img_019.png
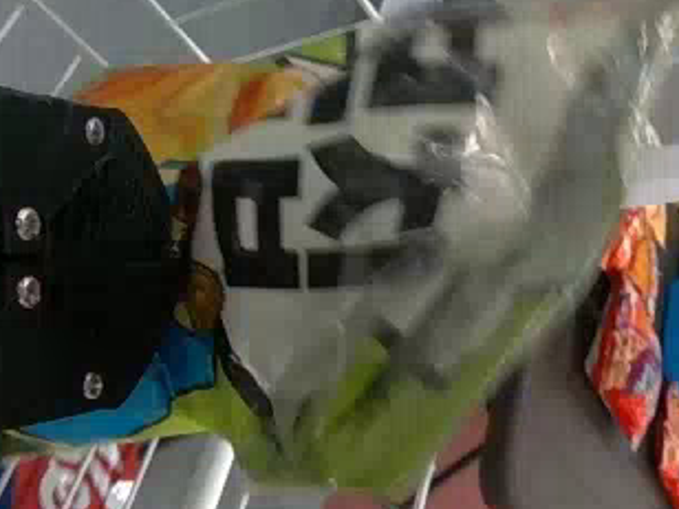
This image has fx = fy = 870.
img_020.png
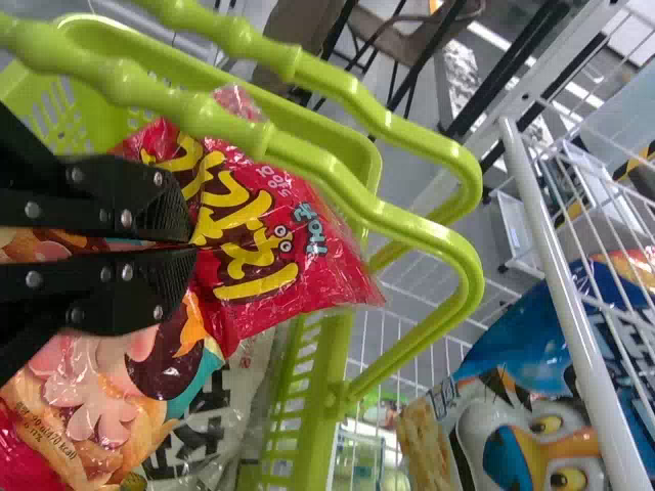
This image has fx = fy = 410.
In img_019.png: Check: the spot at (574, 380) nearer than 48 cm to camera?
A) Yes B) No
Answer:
B) No
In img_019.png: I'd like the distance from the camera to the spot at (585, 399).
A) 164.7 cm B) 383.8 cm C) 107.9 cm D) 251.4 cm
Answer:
C) 107.9 cm
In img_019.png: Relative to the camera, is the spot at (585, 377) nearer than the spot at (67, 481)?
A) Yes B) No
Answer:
B) No
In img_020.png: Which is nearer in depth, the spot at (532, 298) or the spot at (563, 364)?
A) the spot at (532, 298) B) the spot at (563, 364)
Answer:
B) the spot at (563, 364)
